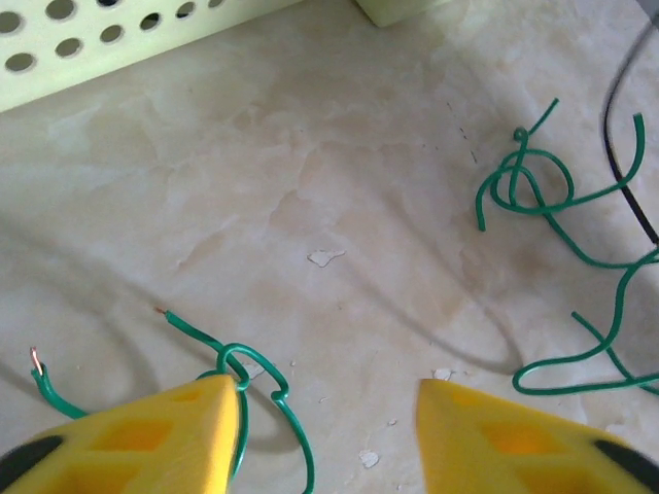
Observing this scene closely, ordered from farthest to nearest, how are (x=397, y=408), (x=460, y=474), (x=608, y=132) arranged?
(x=608, y=132) → (x=397, y=408) → (x=460, y=474)

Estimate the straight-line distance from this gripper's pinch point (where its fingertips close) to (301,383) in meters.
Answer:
0.06

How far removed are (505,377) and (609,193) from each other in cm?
16.2

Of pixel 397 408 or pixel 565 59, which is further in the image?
pixel 565 59

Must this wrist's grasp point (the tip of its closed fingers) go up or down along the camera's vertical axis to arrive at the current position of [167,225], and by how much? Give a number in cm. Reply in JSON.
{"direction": "up", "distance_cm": 4.3}

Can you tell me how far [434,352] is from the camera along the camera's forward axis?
174 mm

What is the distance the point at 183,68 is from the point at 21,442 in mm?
143

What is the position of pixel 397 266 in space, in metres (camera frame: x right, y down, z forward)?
(0.033, 0.007, 0.180)

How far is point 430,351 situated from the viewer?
0.570ft

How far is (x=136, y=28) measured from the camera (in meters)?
0.14

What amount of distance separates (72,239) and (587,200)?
0.28 m

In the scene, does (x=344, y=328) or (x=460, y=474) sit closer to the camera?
(x=460, y=474)

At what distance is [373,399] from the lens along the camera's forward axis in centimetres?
15.7

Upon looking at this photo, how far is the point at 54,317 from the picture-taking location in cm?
12.4

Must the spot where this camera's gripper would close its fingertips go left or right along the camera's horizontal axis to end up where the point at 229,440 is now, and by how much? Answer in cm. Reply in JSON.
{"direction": "left", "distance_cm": 2.2}

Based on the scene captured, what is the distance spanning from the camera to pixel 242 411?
13.7cm

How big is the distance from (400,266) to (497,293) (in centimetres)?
5.7

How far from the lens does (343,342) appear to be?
0.16 meters

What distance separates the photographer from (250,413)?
0.14 meters

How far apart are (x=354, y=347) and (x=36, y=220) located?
0.12 m

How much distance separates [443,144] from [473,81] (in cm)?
5.9

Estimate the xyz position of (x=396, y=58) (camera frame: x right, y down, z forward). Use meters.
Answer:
(0.041, -0.106, 0.222)

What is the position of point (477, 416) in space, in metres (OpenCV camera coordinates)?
(0.028, 0.030, 0.073)

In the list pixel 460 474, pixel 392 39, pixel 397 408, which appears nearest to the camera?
pixel 460 474

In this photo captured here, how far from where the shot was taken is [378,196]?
0.19m

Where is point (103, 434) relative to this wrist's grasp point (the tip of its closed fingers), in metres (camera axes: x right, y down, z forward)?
(-0.037, -0.004, -0.027)

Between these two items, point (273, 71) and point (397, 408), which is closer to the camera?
point (397, 408)
